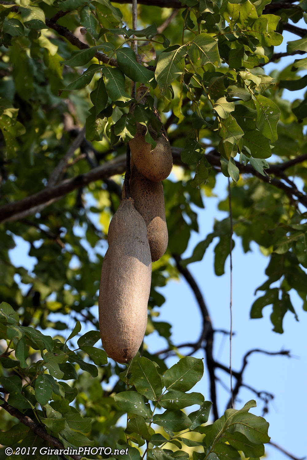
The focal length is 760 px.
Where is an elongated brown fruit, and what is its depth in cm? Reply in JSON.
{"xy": [124, 284], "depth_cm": 194.6}
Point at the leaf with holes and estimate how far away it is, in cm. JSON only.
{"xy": [170, 66], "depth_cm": 200.9}
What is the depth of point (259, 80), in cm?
208.5
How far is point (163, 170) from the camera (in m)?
2.130
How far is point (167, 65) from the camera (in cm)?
200.8
